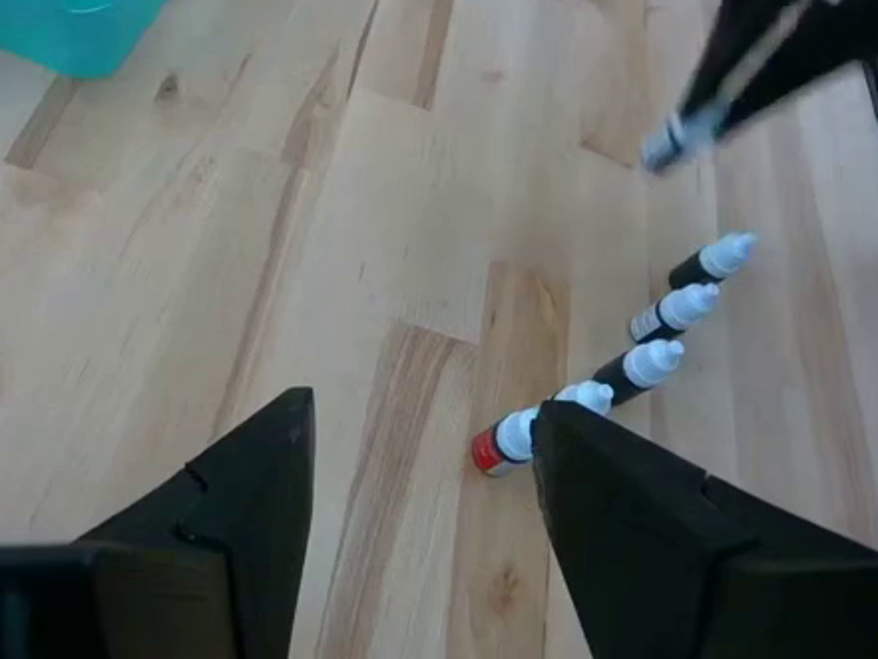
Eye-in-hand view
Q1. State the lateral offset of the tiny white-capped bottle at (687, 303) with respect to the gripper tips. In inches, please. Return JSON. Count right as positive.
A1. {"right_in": 5.1}

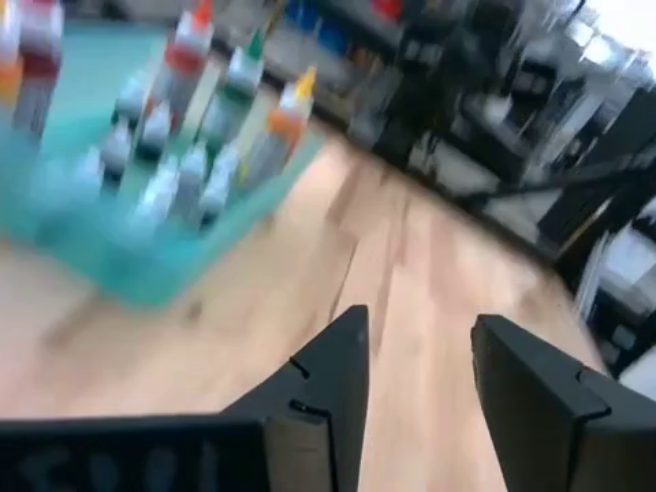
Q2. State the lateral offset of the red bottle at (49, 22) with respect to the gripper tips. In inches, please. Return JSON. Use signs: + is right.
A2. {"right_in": -8.1}

